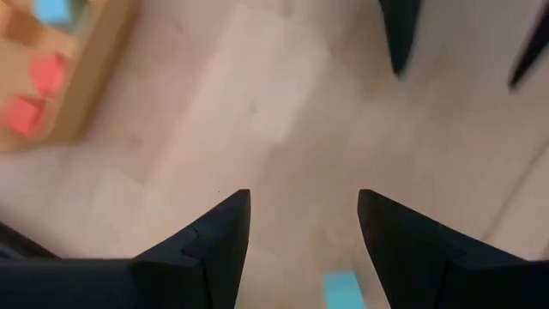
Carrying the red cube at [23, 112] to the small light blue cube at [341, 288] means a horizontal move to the right in the frame.
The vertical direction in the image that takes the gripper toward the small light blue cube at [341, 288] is down.
